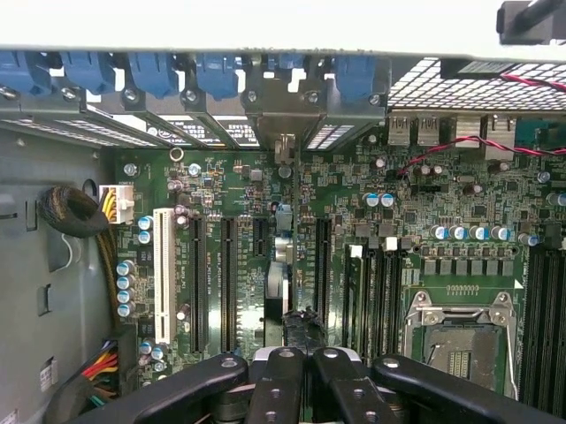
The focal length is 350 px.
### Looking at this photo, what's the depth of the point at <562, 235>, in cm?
22.2

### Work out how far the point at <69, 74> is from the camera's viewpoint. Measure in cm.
10.4

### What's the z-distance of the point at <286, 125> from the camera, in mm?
135

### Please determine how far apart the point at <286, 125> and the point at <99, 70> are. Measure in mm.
65

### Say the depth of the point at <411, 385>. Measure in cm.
9.2

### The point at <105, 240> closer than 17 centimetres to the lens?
No

